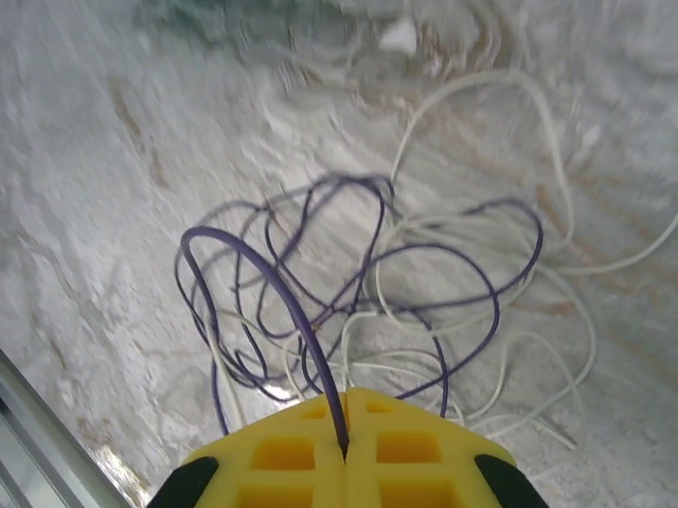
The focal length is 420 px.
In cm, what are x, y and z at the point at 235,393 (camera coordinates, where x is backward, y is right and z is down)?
(-21.1, -5.4, 7.1)

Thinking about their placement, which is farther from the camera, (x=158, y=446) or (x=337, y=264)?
(x=158, y=446)

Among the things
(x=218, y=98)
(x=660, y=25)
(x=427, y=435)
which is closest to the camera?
(x=427, y=435)

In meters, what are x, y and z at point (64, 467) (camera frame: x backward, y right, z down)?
(-0.255, -0.172, 0.132)

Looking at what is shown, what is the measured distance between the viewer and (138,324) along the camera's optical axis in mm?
249

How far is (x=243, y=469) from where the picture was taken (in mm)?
61

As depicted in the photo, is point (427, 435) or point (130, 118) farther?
point (130, 118)

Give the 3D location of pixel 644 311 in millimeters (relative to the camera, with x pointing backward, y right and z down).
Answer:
(-146, 108, 20)

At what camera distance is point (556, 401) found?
0.15 metres

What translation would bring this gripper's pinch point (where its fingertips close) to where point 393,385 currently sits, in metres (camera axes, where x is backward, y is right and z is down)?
(-0.085, 0.022, 0.021)

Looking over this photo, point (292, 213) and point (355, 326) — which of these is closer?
point (355, 326)

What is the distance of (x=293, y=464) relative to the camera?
0.07m

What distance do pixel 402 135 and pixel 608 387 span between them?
0.441 ft

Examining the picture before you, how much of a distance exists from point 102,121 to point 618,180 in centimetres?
32.4

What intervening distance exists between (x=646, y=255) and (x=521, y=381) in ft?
0.21

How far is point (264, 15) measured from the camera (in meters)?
0.25

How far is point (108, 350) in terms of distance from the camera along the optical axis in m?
0.26

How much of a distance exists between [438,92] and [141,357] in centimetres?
21.9

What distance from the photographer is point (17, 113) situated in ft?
1.17

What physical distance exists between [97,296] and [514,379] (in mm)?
252

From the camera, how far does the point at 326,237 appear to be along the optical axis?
8.09 inches

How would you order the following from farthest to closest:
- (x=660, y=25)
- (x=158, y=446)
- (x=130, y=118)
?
(x=130, y=118) → (x=158, y=446) → (x=660, y=25)

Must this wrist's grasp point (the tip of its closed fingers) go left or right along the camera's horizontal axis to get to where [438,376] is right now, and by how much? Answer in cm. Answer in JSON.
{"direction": "right", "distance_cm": 3.9}

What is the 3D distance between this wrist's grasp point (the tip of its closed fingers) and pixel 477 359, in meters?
0.09

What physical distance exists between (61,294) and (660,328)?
0.34 metres

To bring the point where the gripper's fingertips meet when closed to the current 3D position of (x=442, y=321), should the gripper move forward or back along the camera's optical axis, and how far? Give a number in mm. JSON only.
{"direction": "forward", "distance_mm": 82}

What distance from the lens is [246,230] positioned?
22.7cm
